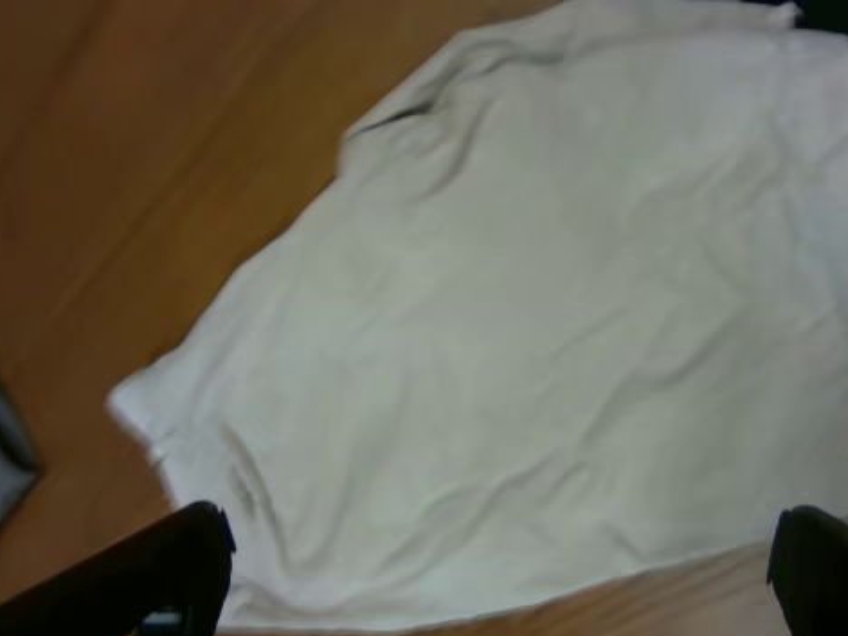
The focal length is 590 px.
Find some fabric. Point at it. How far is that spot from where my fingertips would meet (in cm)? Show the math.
Where the fingertips would meet: pixel (499, 536), depth ≈ 9.5 cm
Fabric: pixel (564, 352), depth ≈ 34.7 cm
Ahead = object depth - fingertip depth = 34.7 - 9.5 = 25.2 cm
Right of the fingertips ≈ 3.8 cm
Down from the fingertips ≈ -1.7 cm
Total distance = sqrt(ahead^2 + right^2 + down^2) = sqrt(25.2^2 + 3.8^2 + (-1.7)^2) = 25.5 cm
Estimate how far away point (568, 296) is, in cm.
34.2
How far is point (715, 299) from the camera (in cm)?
30.8
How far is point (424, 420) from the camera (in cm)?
39.5
